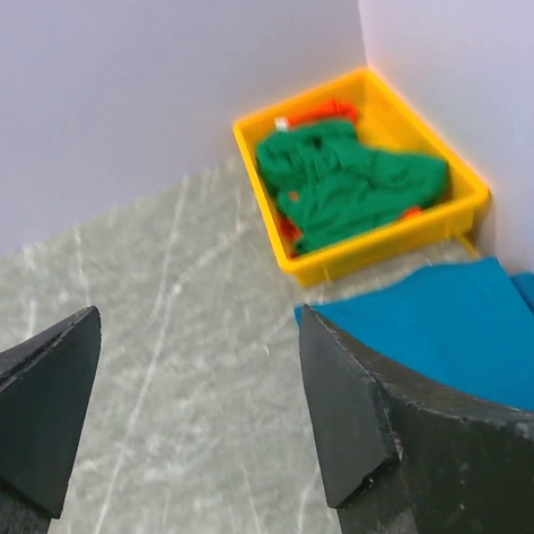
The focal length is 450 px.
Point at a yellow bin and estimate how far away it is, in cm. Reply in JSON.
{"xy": [388, 124], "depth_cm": 69.1}
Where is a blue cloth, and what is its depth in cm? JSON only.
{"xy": [473, 327], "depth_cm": 44.0}
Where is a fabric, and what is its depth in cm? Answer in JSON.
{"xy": [341, 187], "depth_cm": 58.8}
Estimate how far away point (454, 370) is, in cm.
42.4
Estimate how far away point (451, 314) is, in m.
0.458
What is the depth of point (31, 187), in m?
0.828
